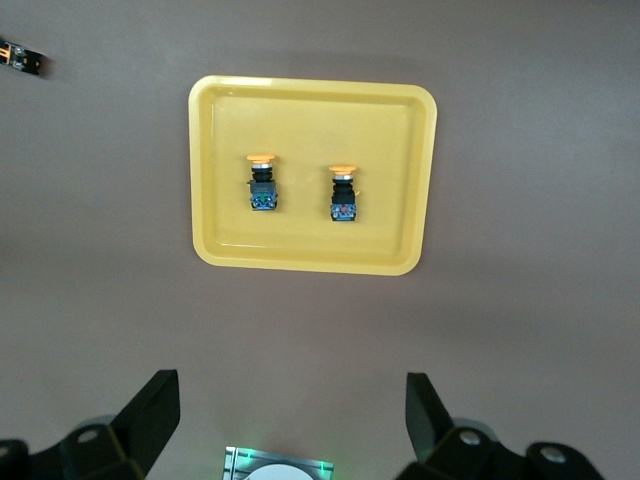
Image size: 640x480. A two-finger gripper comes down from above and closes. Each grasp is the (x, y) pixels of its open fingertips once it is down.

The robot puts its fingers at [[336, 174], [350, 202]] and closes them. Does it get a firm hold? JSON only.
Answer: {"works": false, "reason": "too_narrow"}

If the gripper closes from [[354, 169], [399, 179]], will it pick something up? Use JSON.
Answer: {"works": false, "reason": "finger_hits_object"}

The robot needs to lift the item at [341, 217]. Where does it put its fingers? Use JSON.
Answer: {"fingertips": [[325, 193], [360, 192]]}

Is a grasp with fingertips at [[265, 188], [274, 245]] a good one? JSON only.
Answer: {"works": false, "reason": "finger_hits_object"}

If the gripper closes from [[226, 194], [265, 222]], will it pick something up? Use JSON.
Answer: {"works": false, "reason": "slips"}

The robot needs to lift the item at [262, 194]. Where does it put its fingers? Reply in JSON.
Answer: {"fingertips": [[245, 183], [283, 180]]}

